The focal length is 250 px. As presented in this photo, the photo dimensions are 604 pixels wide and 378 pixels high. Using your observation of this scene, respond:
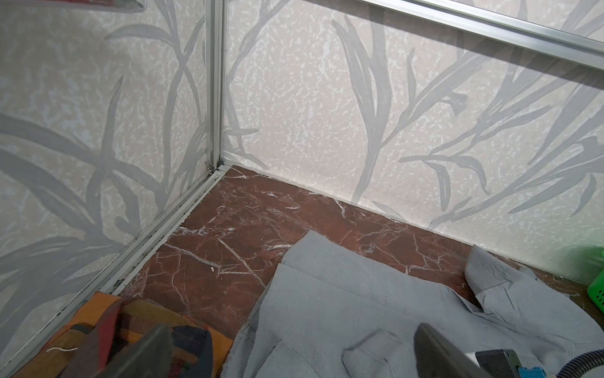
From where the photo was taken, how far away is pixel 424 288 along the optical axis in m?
0.47

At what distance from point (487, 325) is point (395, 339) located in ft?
0.61

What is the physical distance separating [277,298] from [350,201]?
0.37 meters

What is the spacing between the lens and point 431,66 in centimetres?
48.3

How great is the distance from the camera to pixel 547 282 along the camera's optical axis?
56.8cm

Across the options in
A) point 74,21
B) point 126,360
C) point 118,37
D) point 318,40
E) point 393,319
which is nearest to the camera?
point 126,360

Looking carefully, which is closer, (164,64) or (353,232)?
(164,64)

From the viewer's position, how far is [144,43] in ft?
1.22

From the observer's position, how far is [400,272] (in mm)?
486

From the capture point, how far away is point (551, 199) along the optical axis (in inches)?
21.90

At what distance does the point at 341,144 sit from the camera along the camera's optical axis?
595 millimetres

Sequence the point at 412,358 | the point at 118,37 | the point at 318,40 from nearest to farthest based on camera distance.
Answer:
the point at 118,37 < the point at 412,358 < the point at 318,40

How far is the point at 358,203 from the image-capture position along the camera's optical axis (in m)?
0.66

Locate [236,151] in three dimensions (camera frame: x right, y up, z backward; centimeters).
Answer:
(-18.0, 9.4, -66.3)

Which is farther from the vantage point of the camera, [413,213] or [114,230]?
[413,213]

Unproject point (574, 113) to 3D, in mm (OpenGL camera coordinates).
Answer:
(497, 127, -474)

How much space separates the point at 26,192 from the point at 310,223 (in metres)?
0.43

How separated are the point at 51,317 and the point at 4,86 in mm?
291

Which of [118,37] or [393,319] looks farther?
[393,319]

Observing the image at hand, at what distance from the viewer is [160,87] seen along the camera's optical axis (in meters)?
0.42

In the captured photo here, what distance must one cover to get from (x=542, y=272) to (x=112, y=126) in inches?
35.98

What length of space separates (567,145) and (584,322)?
0.30 m

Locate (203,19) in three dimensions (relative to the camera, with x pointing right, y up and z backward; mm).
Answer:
(-193, 307, -484)
